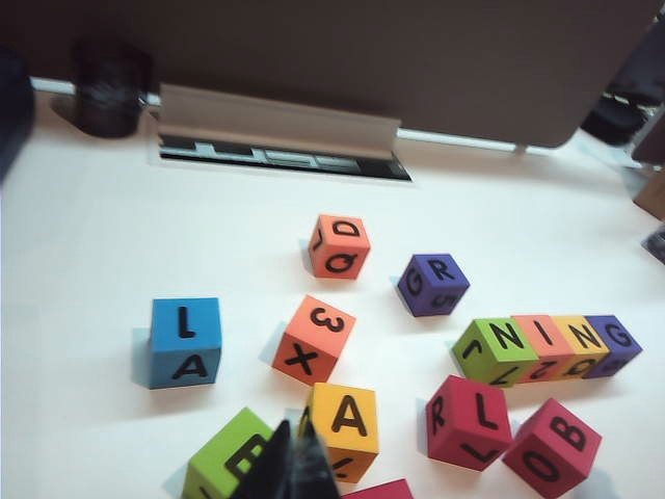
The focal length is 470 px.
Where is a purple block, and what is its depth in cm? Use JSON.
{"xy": [432, 285], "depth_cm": 49.0}
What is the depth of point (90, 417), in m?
0.341
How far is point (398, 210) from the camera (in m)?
0.673
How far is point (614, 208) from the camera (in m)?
0.902
